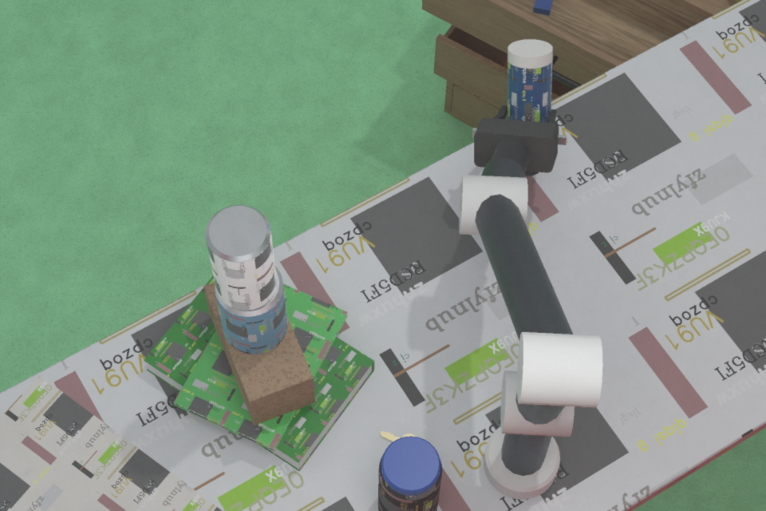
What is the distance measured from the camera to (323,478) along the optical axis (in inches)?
68.12

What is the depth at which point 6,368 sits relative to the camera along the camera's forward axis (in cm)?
269.2

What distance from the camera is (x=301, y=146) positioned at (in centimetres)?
291.7

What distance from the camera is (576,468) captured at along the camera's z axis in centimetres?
173.9

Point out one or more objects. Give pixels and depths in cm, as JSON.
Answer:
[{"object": "jar", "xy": [409, 476], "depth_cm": 157.6}]

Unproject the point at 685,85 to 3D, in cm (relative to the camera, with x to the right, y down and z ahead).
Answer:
(40.9, -23.0, 199.0)

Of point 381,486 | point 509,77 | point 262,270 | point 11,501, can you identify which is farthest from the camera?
point 509,77

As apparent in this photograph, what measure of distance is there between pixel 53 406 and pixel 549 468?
0.595m

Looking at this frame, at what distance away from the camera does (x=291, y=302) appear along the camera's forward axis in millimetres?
1789

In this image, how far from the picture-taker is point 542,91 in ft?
5.970

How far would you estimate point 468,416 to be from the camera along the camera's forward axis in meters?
1.768

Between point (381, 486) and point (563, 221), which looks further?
point (563, 221)

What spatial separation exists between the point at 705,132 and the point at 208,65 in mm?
1327

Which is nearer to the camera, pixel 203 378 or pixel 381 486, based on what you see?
pixel 381 486

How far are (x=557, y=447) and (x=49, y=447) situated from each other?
1.963ft

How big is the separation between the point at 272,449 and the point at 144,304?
109.8 cm

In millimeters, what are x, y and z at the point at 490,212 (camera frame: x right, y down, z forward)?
(116, -46, 1596)

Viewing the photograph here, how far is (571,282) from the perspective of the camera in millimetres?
1852
